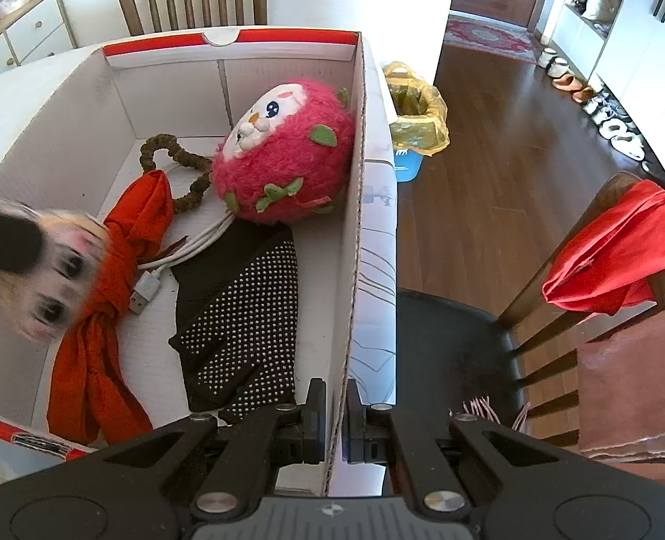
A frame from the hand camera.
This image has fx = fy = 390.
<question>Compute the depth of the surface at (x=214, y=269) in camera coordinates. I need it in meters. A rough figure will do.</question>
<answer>0.23 metres</answer>
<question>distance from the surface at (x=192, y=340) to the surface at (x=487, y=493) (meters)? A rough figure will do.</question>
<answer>0.18 metres</answer>
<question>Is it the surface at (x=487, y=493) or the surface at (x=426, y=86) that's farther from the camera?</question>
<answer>the surface at (x=426, y=86)</answer>
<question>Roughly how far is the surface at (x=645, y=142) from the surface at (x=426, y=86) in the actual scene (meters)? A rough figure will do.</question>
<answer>1.36 metres</answer>
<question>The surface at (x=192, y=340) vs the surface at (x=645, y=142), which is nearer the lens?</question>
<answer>the surface at (x=192, y=340)</answer>
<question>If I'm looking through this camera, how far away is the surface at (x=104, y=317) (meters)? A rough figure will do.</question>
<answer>0.20 metres</answer>
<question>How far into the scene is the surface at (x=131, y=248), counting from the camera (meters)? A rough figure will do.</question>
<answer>0.22 metres</answer>
